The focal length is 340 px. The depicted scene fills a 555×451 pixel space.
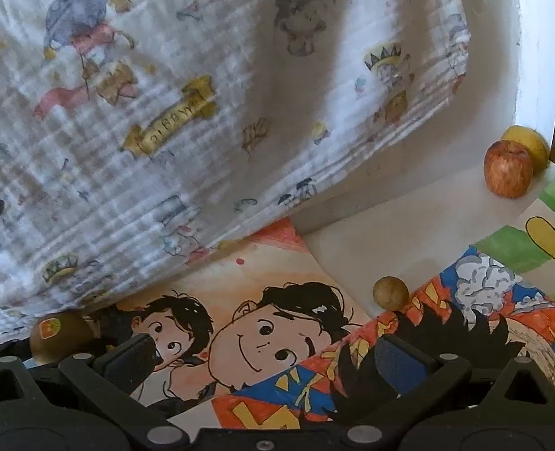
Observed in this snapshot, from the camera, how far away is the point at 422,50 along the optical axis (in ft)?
0.821

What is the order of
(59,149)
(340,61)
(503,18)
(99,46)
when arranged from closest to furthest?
(99,46), (59,149), (340,61), (503,18)

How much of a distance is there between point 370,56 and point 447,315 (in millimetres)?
211

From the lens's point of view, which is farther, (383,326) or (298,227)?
(298,227)

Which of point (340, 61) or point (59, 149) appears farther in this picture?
point (340, 61)

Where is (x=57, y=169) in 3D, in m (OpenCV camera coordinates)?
(-0.147, -0.041, 0.194)

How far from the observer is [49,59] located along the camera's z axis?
15.5 centimetres

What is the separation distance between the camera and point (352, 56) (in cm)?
23.9

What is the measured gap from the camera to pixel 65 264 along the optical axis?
0.234 m

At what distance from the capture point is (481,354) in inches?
8.14

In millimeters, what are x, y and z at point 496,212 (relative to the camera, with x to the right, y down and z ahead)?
(240, -20, 319)

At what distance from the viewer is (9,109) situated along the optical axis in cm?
15.8

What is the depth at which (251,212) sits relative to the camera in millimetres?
287

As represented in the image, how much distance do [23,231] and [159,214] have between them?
11.1 cm

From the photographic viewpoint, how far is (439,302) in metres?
0.251

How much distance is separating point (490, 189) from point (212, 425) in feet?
1.208

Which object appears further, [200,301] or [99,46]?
[200,301]

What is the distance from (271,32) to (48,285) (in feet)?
0.863

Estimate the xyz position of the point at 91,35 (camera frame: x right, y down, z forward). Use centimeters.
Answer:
(-10.8, -11.7, 15.8)

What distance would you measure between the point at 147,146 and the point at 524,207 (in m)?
0.379

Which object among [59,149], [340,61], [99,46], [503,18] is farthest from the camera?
[503,18]

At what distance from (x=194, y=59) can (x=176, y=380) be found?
0.233 m

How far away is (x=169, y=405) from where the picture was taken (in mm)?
222
